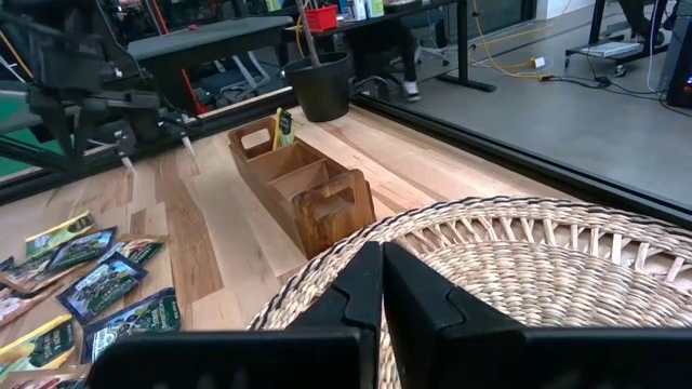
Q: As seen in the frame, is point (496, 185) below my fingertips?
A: No.
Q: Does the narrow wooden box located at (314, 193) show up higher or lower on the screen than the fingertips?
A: Higher.
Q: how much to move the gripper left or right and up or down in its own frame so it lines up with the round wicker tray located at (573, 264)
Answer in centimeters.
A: 15.3 centimeters right / 8.3 centimeters down.
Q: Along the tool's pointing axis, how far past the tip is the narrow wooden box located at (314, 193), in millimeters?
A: About 198 millimeters.
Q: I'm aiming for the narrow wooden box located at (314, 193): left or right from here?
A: Left.
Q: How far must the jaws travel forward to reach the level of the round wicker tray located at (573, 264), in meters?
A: About 0.128 meters.
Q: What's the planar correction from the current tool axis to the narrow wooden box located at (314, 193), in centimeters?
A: 4.6 centimeters left / 5.4 centimeters down.
